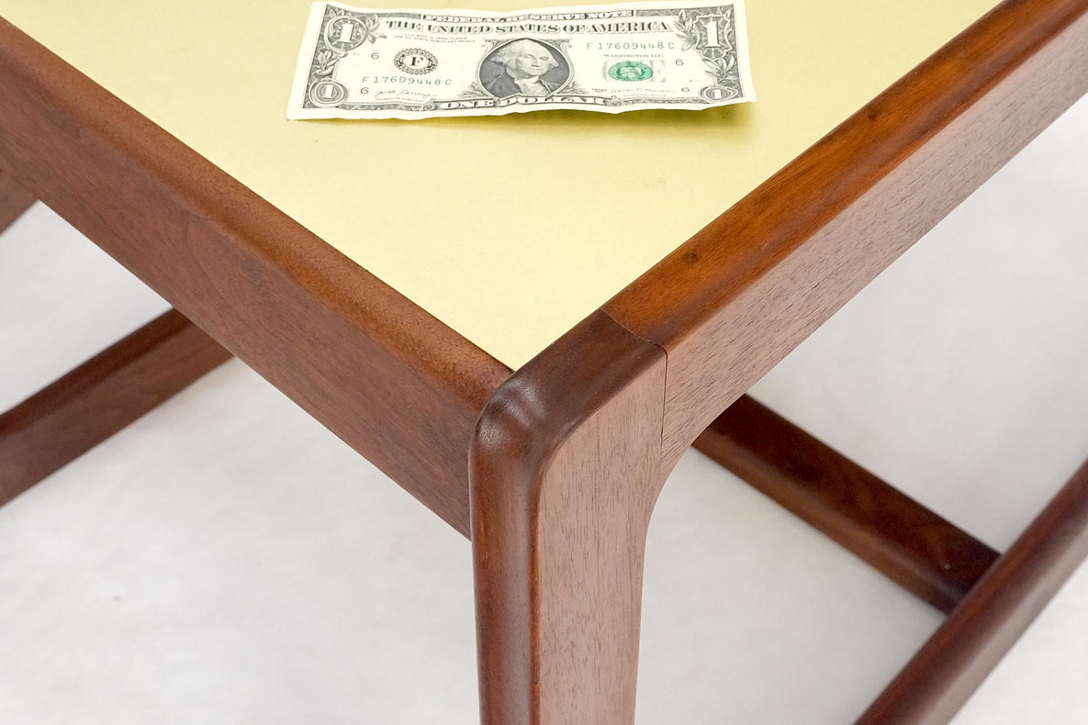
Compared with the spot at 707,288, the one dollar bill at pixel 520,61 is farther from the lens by 100 mm.
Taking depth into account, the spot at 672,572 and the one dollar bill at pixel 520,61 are 409 mm apart.
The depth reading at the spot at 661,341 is 622 mm.
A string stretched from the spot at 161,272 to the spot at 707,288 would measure 201 mm.
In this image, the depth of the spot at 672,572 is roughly 1066 mm.
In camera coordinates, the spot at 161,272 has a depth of 732 mm.
